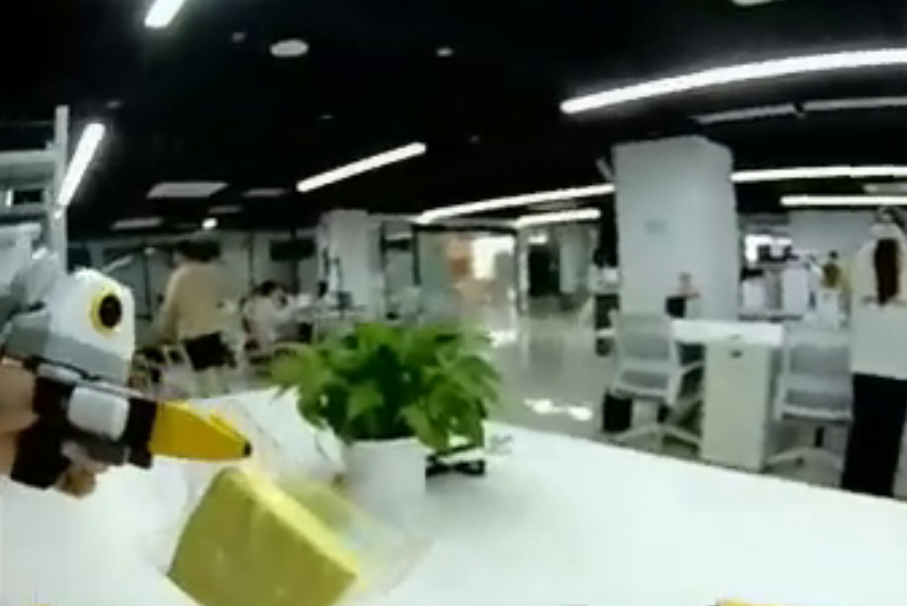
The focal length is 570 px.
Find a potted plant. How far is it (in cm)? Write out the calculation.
Pixel: (405, 391)
Edges: (338, 435), (478, 345)
Apparent span = √((478 - 338)² + (435 - 345)²) = 166 px
Physical span ≈ 27.2 cm
Depth = focal length · physical span / apparent span = 570 · 27.2 / 166 = 93.4 cm
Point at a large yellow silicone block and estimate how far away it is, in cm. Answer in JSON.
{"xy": [259, 564], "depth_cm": 25.3}
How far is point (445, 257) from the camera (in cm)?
581.4
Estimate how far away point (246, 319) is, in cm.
572.1
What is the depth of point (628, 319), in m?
3.294
